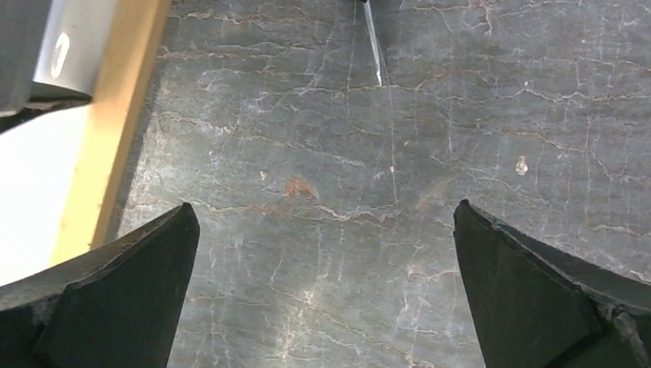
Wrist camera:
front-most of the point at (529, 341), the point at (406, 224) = The point at (529, 341).
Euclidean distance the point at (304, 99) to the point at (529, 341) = 18.4 centimetres.
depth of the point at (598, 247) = 25.5 centimetres.
